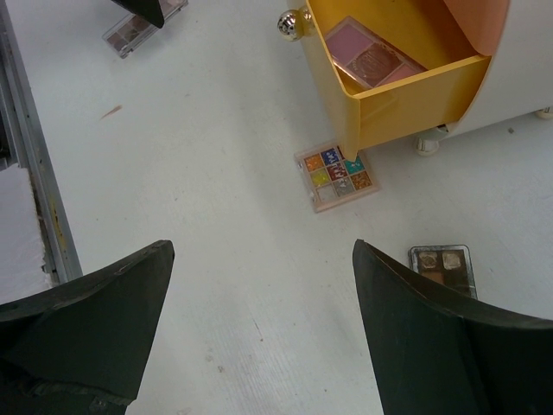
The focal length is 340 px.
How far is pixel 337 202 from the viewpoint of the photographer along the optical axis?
1.152 ft

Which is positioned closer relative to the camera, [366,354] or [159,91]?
[366,354]

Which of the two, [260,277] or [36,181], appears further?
[36,181]

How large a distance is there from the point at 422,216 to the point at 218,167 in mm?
228

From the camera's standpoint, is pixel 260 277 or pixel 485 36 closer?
pixel 485 36

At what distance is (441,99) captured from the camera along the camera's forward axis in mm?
215

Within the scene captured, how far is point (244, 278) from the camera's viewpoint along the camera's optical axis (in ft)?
1.141

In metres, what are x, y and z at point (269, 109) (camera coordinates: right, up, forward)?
(-0.009, 0.124, 0.408)

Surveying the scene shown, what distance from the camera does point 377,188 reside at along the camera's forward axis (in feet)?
1.144

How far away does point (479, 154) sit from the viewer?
13.45 inches

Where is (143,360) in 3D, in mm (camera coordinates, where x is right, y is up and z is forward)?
(-47, -53, 120)

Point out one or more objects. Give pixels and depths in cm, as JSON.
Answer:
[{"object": "dark palette", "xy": [443, 268], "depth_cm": 30.9}, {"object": "open yellow drawer", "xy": [406, 95], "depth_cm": 20.2}, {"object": "colourful palette", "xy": [337, 175], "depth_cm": 35.9}]

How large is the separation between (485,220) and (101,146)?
17.89 inches

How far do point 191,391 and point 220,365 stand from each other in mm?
37

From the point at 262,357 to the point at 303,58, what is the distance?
34.9 cm

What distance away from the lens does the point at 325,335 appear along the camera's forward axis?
1.037 feet

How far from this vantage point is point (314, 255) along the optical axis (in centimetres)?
34.2

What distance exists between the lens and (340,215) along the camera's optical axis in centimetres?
34.9
